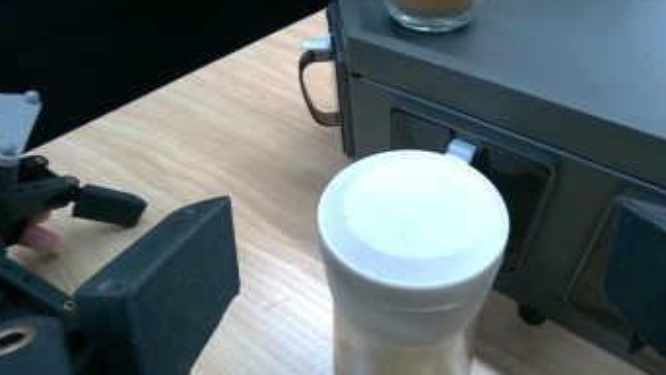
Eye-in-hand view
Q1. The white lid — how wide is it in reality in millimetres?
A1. 51

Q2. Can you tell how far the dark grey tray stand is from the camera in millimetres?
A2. 205

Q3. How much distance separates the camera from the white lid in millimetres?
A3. 114

